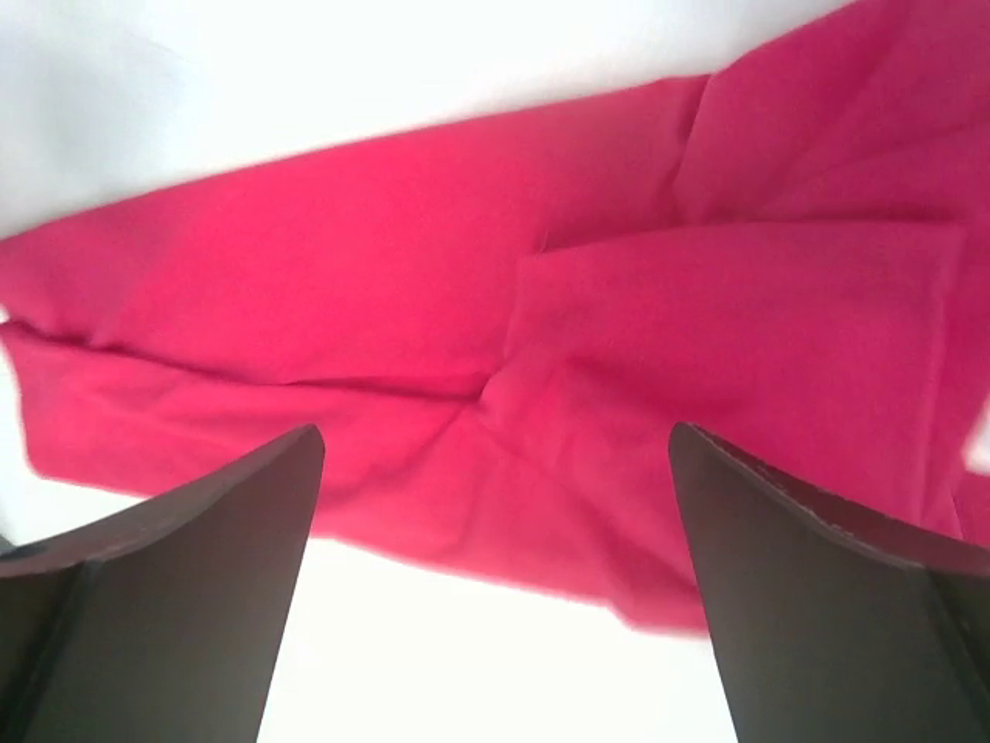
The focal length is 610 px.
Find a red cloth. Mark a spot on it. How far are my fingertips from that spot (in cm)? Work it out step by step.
Where the fingertips would meet: pixel (500, 433), depth: about 14.9 cm
Red cloth: pixel (744, 251), depth: about 23.4 cm
Forward = object depth - fingertip depth = 23.4 - 14.9 = 8.5 cm
Right of the fingertips: about 9.3 cm
Down from the fingertips: about -6.0 cm
Distance = sqrt(forward^2 + right^2 + down^2) = sqrt(8.5^2 + 9.3^2 + (-6.0)^2) = 14.0 cm
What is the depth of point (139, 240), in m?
0.37
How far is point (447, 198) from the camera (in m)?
0.28
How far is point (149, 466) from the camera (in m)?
0.40
